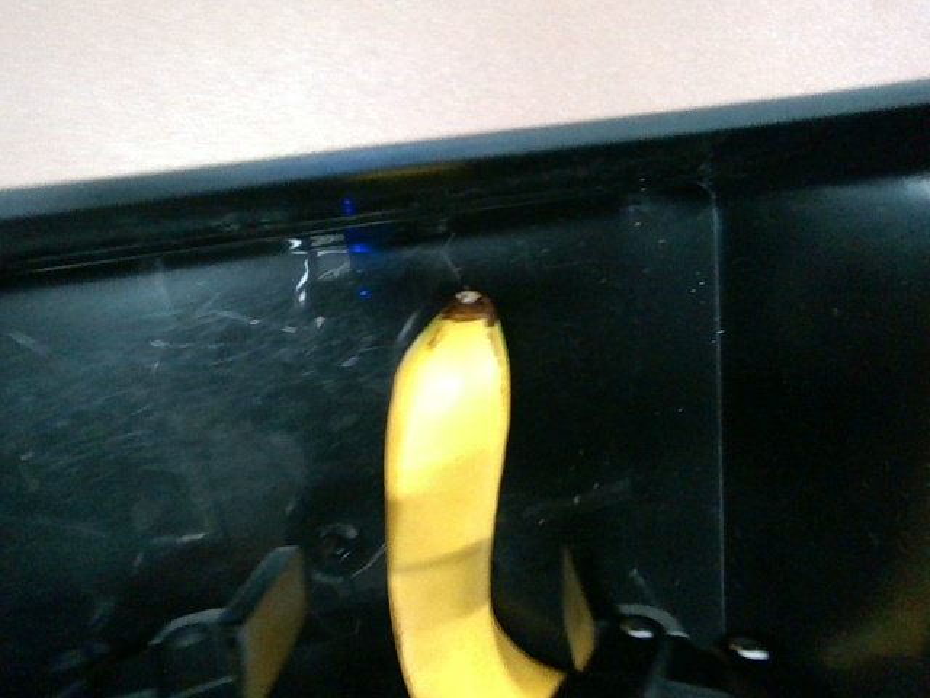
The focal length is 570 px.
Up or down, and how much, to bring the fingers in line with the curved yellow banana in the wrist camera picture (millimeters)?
49 millimetres up.

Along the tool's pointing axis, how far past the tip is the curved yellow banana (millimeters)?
About 5 millimetres.

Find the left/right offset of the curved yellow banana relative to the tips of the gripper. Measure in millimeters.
5 millimetres to the right.

